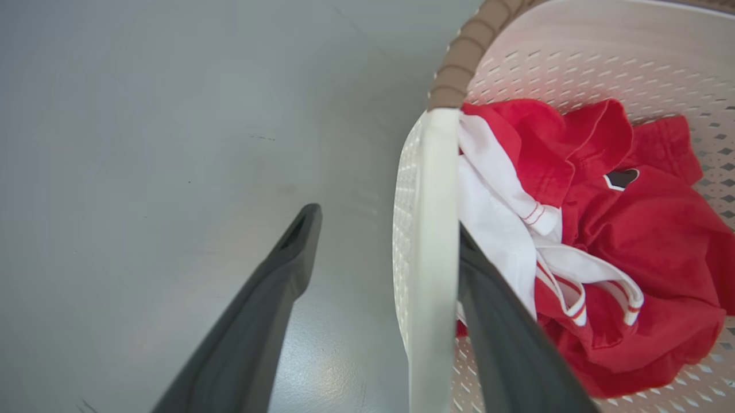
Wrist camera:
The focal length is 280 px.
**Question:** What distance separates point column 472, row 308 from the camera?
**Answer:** Approximately 7.3 cm

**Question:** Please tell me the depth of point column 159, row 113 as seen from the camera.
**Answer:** Approximately 21.2 cm

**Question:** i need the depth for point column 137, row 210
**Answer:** Approximately 21.4 cm

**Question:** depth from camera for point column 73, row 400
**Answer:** Approximately 21.2 cm

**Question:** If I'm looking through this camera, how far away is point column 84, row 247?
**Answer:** Approximately 20.9 cm

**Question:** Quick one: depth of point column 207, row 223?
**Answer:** Approximately 22.3 cm

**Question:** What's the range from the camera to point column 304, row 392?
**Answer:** Approximately 23.9 cm

